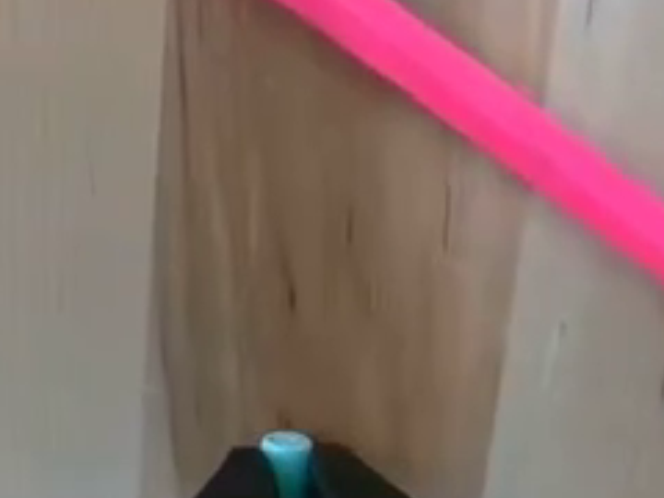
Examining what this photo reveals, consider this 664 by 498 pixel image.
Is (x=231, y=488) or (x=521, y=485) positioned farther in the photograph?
(x=521, y=485)

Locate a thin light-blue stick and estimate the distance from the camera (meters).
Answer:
(286, 474), 0.098 meters

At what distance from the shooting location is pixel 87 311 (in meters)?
0.11

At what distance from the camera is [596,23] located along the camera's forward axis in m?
0.11

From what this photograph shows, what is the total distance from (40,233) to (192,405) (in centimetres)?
2.8

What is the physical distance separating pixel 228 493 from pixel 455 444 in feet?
0.12

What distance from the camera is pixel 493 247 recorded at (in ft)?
0.36

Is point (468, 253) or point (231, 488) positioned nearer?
point (231, 488)

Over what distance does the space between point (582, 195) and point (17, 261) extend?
0.216ft

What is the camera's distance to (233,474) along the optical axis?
0.306 feet

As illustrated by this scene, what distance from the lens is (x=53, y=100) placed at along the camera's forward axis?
0.10 metres

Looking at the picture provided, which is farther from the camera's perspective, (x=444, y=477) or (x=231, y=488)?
(x=444, y=477)

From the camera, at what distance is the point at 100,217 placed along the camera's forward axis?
104 mm

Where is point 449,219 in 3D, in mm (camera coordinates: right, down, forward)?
(13, -3, 108)

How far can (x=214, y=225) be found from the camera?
0.11 m

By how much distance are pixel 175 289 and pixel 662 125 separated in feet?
0.19

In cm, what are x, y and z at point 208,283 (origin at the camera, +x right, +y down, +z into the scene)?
(-1.5, 0.4, 10.7)

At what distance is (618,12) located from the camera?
4.21 inches
